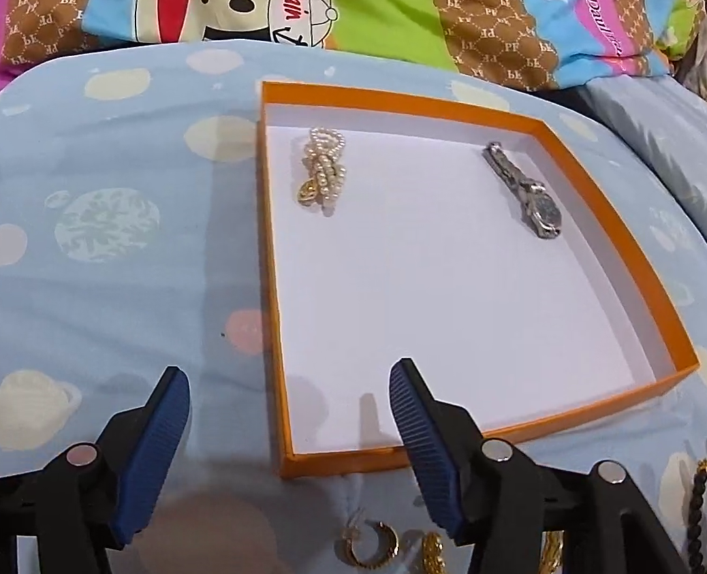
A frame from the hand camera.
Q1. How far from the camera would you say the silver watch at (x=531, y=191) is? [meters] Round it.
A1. 0.24

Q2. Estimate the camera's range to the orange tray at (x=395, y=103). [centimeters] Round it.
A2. 25

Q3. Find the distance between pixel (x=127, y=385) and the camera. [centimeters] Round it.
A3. 13

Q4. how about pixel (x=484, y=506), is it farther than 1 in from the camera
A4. yes

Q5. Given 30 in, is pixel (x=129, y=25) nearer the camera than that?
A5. yes

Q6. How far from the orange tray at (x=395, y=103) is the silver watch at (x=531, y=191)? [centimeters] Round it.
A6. 10

